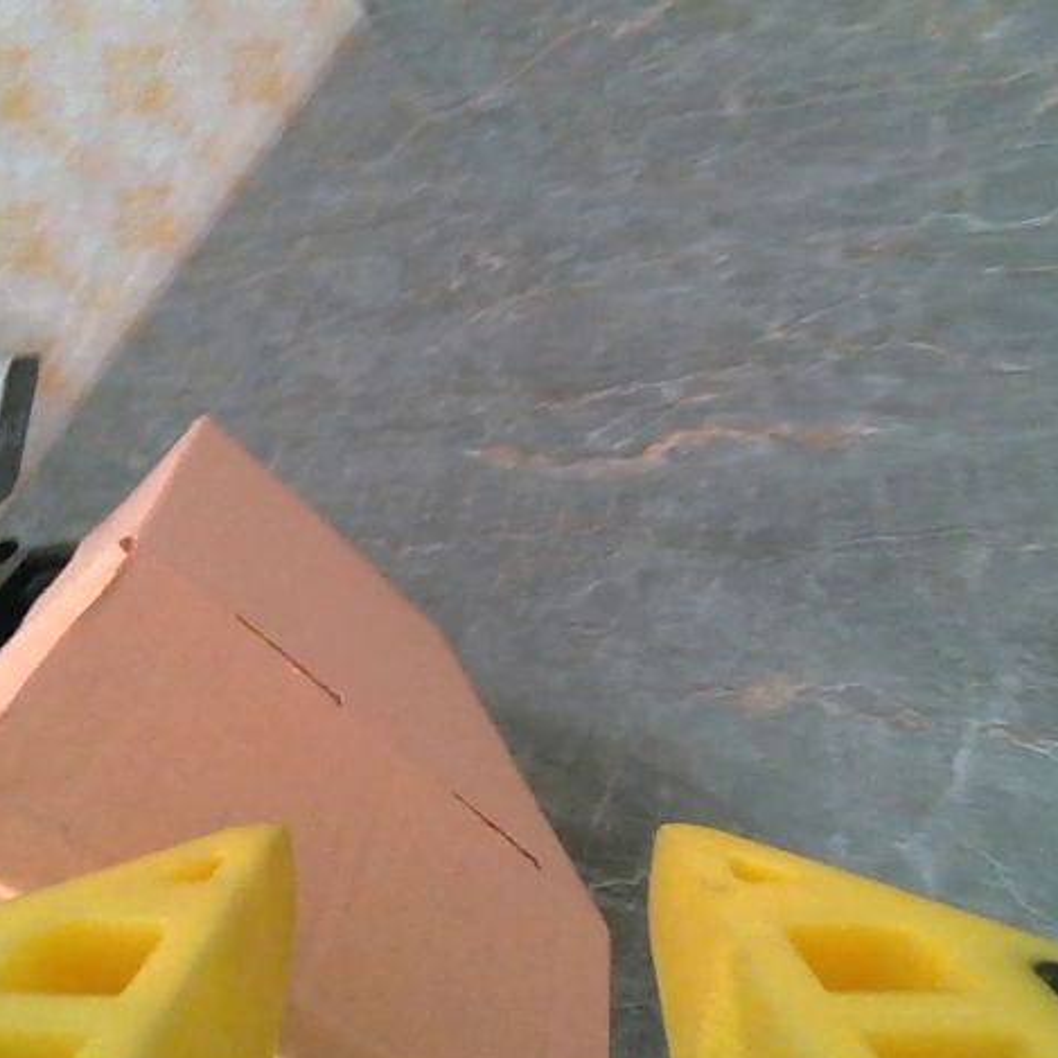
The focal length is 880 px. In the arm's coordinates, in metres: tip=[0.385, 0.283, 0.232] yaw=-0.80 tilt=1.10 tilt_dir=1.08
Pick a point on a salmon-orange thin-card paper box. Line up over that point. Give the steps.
Salmon-orange thin-card paper box: pixel (219, 671)
Going straight down, the gripper lands at: (861, 997)
Offset right in the image: about -0.065 m
Offset up in the image: about 0.044 m
Image right, in the arm's axes = (cos(yaw), sin(yaw)) = (cos(-0.80), sin(-0.80)) = (0.697, -0.717)
Image up, in the arm's axes = (-sin(yaw), cos(yaw)) = (0.717, 0.697)
Move = offset right * image right + offset up * image up = -0.065 * (0.697, -0.717) + 0.044 * (0.717, 0.697) = (-0.014, 0.077) m
Goal = tip + move = (0.385, 0.283) + (-0.014, 0.077) = (0.371, 0.360) m
Length of the move = sqrt((-0.014)^2 + 0.077^2) = 0.078 m
Already lined up (within 0.02 m)? 0.078 >= 0.02, so no
